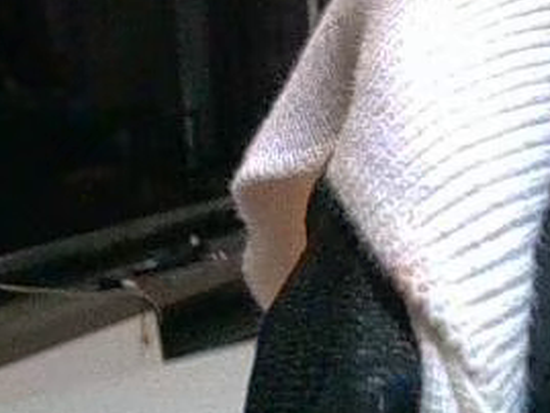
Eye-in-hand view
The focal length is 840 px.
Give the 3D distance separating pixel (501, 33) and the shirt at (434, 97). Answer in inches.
0.3 in
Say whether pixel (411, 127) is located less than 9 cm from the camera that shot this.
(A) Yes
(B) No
(A)
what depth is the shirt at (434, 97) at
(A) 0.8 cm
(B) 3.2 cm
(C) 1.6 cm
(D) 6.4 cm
(D)
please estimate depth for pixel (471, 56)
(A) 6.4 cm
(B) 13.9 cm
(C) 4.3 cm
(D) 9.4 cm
(A)
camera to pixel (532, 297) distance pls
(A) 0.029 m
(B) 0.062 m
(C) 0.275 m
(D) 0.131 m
(B)
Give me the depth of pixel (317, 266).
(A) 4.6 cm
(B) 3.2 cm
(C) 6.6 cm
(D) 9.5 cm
(C)
